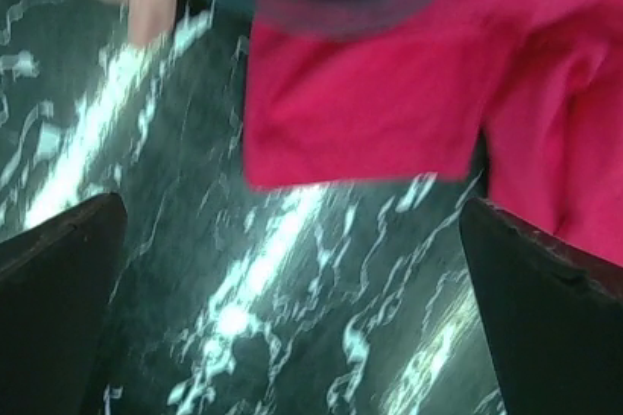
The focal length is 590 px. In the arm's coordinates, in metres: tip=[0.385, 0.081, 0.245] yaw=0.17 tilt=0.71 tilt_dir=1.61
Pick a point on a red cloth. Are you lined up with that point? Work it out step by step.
Red cloth: pixel (596, 40)
Spot straight below the gripper: (255, 105)
Gap right in the image ≈ 0.187 m
Gap up in the image ≈ 0.044 m
Image right, in the arm's axes = (cos(yaw), sin(yaw)) = (cos(0.17), sin(0.17)) = (0.986, 0.169)
Image up, in the arm's axes = (-sin(yaw), cos(yaw)) = (-0.169, 0.986)
Move = gap right * image right + gap up * image up = 0.187 * (0.986, 0.169) + 0.044 * (-0.169, 0.986) = (0.177, 0.075) m
Target = tip + move = (0.385, 0.081) + (0.177, 0.075) = (0.562, 0.156) m
Distance to move = sqrt(0.177^2 + 0.075^2) = 0.192 m
Lined up (within 0.02 m)? 0.192 >= 0.02, so no
